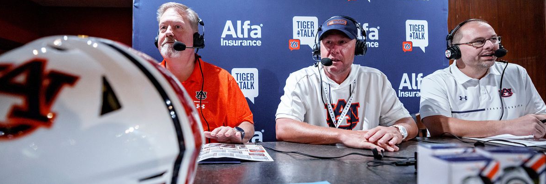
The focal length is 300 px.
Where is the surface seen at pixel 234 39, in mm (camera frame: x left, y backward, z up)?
(309, -2399, 424)

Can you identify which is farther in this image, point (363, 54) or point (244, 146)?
point (363, 54)

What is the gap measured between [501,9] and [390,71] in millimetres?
2338

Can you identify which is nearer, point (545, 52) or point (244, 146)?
point (244, 146)

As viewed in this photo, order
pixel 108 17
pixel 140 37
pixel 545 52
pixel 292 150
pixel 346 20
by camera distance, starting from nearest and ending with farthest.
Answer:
pixel 292 150
pixel 346 20
pixel 140 37
pixel 545 52
pixel 108 17

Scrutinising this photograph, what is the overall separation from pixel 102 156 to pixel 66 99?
9cm

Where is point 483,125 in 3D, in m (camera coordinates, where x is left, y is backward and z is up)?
(-1.11, -1.58, -0.18)

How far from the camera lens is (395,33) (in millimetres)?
2590

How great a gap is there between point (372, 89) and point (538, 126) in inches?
31.7

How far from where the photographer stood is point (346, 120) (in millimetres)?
1788

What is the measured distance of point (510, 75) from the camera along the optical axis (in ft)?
6.61

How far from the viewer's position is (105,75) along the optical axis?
1.34ft

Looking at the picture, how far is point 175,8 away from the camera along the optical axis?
1.98 m

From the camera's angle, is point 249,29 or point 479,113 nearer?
point 479,113

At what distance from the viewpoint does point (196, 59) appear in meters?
2.04

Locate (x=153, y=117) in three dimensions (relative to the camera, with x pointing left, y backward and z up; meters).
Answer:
(0.17, -0.41, -0.03)

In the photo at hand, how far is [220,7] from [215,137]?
1391 millimetres

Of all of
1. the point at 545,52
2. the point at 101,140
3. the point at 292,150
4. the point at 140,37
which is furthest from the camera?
the point at 545,52

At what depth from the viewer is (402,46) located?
2.60 m

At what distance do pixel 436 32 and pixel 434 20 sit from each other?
0.11 meters

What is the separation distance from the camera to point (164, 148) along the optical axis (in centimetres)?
41

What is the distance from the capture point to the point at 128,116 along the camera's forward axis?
1.32ft

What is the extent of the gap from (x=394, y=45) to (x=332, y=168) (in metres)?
2.06
